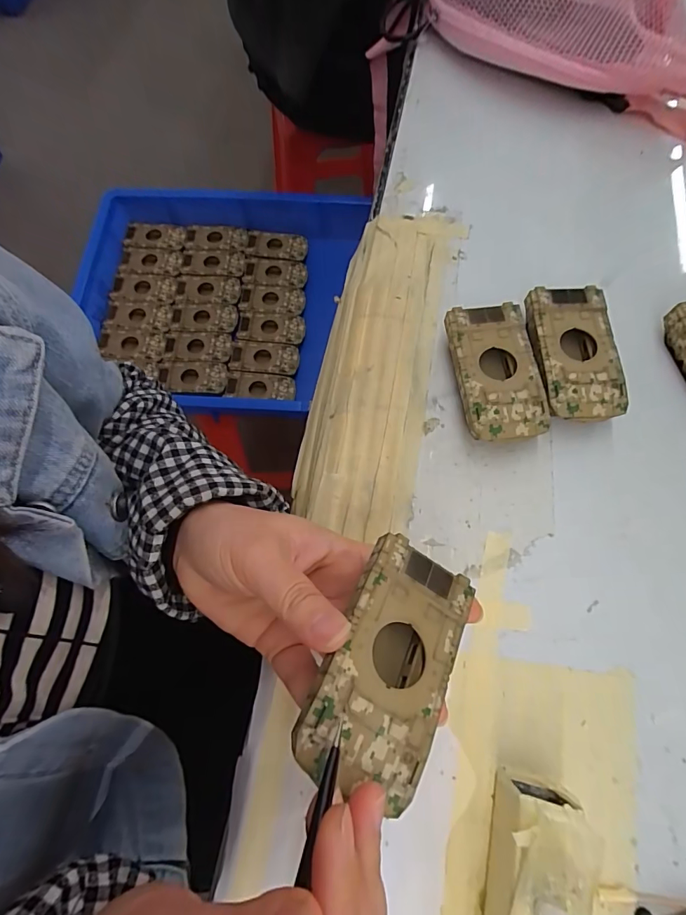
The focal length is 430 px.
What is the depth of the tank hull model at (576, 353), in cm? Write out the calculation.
Edges: (560, 288), (593, 421)
Real size ≈ 9.4 cm
Apparent size = √((593 - 560)² + (421 - 288)²) = 137 px
Distance from the camera = focal length · real size / apparent size = 430 · 9.4 / 137 = 29.5 cm
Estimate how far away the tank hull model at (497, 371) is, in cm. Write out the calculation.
Edges: (482, 307), (512, 440)
Real size ≈ 9.2 cm
Apparent size = √((512 - 482)² + (440 - 307)²) = 136 px
Distance from the camera = focal length · real size / apparent size = 430 · 9.2 / 136 = 29.1 cm
